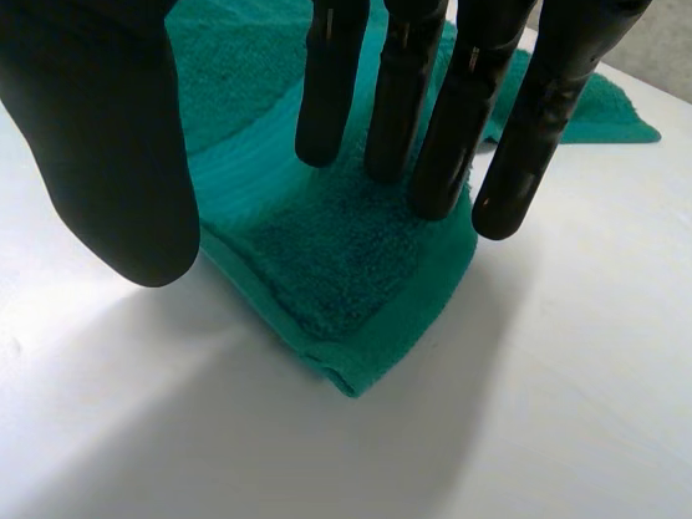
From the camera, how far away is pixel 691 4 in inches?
20.09

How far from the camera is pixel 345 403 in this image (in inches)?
5.15

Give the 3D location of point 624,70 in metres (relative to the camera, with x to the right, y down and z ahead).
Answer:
(0.321, -0.218, 0.566)

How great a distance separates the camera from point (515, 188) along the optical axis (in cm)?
15.6

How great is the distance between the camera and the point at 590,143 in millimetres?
310

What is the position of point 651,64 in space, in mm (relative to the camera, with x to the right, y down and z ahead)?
(342, -219, 549)

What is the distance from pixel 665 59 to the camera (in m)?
0.54

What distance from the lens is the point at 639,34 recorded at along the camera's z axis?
0.54 meters

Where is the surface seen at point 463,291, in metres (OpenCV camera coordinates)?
(0.041, 0.011, 0.172)

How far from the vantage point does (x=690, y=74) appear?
21.09 inches

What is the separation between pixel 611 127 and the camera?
33.3 cm

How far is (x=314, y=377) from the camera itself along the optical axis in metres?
0.13
